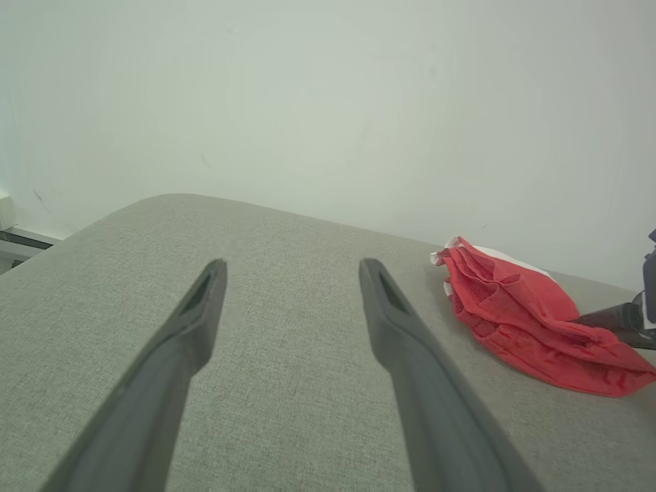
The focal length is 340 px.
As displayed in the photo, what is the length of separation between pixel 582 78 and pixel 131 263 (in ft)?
2.40

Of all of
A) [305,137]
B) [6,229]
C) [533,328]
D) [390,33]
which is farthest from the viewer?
[6,229]

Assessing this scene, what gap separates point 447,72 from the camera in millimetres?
592

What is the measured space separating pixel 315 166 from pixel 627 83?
52.9 cm

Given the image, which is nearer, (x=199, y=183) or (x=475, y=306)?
(x=475, y=306)

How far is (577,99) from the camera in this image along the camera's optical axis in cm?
58.9

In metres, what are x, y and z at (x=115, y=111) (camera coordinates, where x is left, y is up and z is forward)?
(0.457, 0.293, 0.669)

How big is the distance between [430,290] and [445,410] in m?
0.34

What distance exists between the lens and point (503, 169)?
0.65 meters

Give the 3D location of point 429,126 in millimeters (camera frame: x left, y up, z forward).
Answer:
(-181, 215, 628)

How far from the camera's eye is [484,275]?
0.34 meters

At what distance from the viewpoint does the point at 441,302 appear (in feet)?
1.22

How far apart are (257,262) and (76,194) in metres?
0.69

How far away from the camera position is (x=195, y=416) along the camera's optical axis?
0.21 metres

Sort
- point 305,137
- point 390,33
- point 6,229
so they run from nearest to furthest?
1. point 390,33
2. point 305,137
3. point 6,229

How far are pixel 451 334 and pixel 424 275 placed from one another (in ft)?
0.34

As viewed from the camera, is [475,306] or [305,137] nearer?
[475,306]

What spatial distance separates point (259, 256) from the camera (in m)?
0.38

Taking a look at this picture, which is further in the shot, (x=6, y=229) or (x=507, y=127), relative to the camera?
(x=6, y=229)

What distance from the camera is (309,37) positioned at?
1.929ft

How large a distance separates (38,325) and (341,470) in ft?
0.88

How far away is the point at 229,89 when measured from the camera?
0.63 m

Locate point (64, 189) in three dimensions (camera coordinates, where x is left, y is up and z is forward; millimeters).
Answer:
(664, 145, 759)
